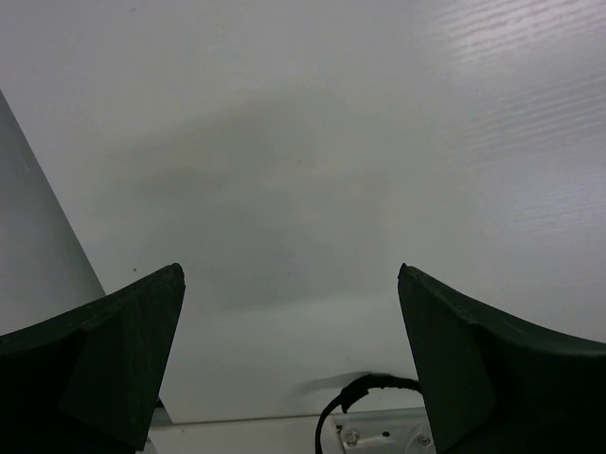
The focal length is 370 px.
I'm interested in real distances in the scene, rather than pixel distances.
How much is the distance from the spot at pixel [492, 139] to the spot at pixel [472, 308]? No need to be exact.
Around 0.16 metres
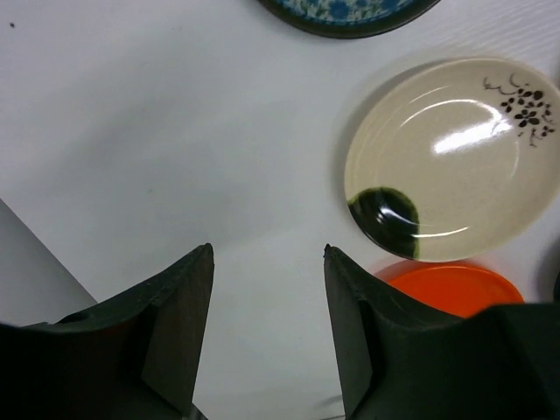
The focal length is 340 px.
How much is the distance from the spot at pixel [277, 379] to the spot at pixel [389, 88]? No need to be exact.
Around 0.32 metres
